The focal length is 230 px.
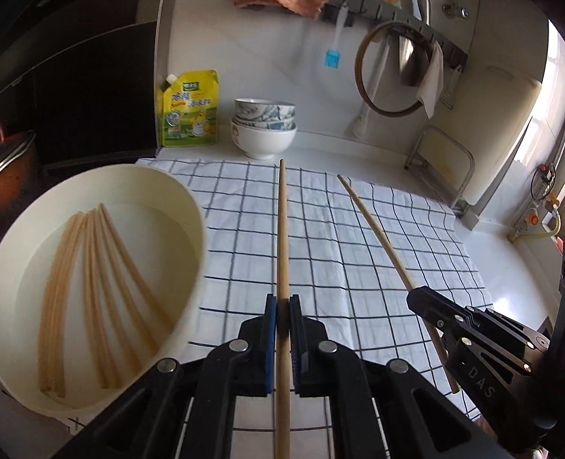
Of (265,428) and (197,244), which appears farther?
(197,244)

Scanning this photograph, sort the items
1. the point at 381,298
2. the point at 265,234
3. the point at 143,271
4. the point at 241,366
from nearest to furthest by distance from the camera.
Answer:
1. the point at 241,366
2. the point at 143,271
3. the point at 381,298
4. the point at 265,234

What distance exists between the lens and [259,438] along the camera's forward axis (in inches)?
5.10

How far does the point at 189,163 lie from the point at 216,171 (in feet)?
0.197

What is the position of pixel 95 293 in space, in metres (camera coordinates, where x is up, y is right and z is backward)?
(-0.060, -0.185, -0.166)

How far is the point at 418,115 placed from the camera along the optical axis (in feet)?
1.639

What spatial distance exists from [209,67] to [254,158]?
9.31 inches

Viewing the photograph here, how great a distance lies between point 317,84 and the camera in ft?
1.473

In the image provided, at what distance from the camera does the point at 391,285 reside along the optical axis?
27.6 centimetres

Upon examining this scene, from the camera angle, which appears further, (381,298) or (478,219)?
(478,219)

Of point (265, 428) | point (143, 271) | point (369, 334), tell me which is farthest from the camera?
point (369, 334)

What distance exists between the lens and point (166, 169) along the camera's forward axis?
36.8 cm

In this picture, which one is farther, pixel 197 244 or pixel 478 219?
pixel 478 219

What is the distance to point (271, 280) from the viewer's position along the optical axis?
253 millimetres

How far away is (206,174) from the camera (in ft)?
1.229

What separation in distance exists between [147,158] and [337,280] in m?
0.404

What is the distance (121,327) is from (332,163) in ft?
1.637

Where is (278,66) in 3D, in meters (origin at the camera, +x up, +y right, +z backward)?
(0.358, -0.008, -0.413)

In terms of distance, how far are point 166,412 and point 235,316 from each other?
174 millimetres

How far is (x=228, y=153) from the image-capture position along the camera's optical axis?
1.509 ft

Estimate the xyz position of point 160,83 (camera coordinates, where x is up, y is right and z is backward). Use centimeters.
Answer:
(30.3, -24.6, -35.5)

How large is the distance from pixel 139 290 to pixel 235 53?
47.6cm

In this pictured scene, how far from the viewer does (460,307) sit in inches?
4.73
